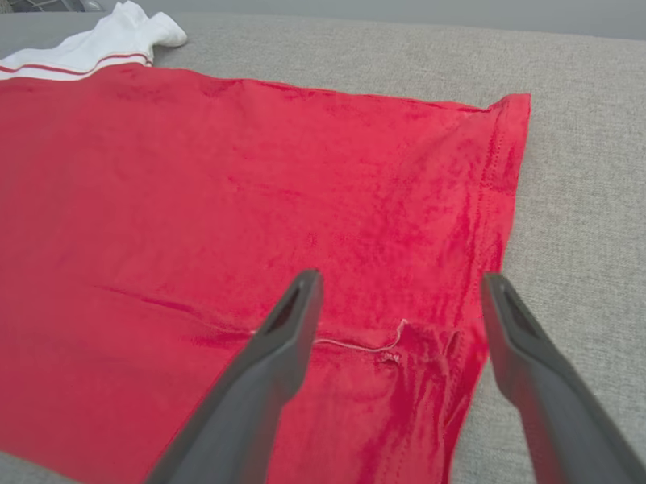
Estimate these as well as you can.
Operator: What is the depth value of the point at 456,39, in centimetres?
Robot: ~29.7 cm
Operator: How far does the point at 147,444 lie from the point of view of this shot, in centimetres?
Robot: ~17.1 cm
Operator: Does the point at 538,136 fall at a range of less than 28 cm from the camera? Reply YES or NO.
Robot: YES
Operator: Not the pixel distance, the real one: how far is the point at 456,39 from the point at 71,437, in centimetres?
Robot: ~34.1 cm
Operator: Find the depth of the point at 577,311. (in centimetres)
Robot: ~15.7 cm
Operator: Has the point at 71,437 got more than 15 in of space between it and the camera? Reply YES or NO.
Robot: NO
